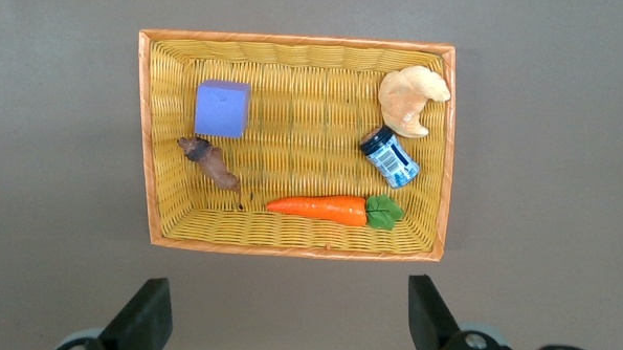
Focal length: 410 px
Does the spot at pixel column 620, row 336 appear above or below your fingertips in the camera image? below
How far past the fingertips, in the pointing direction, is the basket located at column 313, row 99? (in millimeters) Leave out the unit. 414
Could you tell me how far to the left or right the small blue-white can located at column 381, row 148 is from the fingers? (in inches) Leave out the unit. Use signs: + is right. +3.9
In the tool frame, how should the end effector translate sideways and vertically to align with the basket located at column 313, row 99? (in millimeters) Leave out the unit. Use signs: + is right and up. (+9, +62)
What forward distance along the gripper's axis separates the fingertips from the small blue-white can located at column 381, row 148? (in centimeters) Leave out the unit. 38.1
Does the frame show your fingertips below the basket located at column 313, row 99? yes
